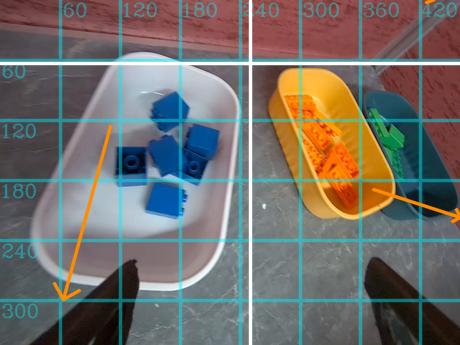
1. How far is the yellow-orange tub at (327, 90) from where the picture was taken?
Roughly 463 millimeters.
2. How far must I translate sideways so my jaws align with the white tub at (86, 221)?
Maybe 177 millimeters left.
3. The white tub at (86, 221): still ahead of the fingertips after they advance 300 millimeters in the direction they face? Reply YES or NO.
NO.
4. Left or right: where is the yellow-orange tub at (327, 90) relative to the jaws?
Looks like right.
